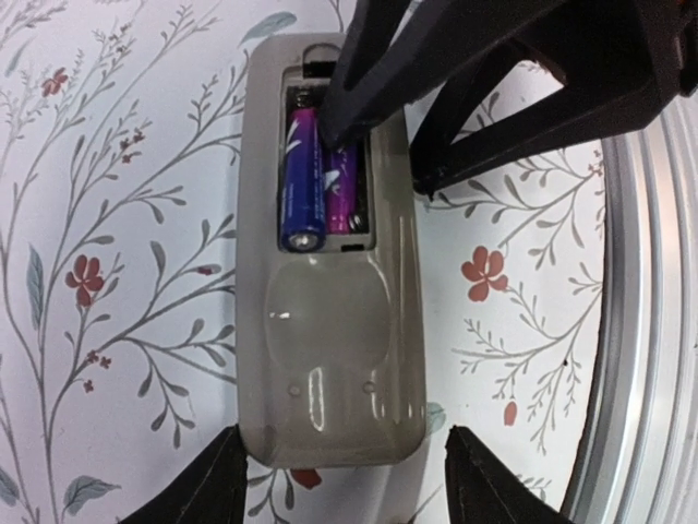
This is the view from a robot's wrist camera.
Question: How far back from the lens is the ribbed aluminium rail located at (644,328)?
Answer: Estimated at 5.0 in.

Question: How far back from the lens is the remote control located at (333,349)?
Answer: Estimated at 3.4 in.

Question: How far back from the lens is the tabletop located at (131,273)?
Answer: Estimated at 4.0 in.

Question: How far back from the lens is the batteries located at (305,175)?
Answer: Estimated at 3.5 in.

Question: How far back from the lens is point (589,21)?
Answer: Estimated at 2.7 in.

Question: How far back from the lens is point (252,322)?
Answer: Estimated at 3.5 in.

